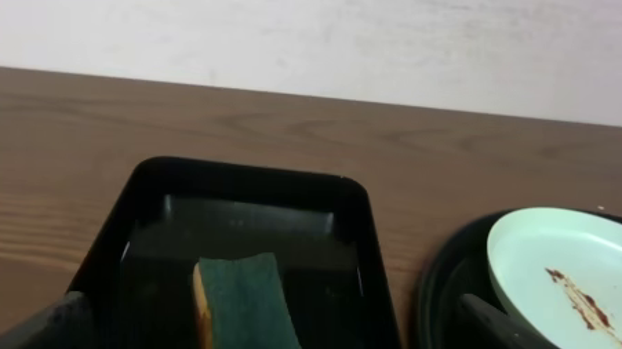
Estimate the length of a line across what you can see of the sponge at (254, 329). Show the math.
True size ≈ 5.3 cm
Edge pixels: (199, 336), (293, 325)
Size in pixels = sqrt((293 - 199)^2 + (336 - 325)^2) = 95 px
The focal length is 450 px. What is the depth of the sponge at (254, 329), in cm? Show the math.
Distance from the camera = focal length * true size / size in pixels = 450 * 5.3 / 95 = 25.1 cm
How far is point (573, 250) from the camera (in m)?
0.375
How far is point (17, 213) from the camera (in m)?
0.354
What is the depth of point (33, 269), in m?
0.307
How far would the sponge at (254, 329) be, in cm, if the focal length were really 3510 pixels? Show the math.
Distance from the camera = focal length * true size / size in pixels = 3510 * 5.3 / 95 = 195.8 cm
